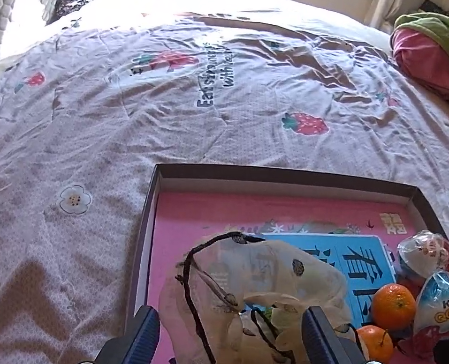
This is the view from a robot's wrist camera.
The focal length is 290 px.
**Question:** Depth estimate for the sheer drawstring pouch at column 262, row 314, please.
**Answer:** 0.112 metres

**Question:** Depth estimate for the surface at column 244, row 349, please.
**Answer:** 0.105 metres

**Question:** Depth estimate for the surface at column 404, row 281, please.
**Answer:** 0.222 metres

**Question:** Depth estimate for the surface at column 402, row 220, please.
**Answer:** 0.287 metres

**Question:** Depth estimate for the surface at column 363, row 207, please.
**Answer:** 0.296 metres

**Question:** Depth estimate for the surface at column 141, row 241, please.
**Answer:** 0.214 metres

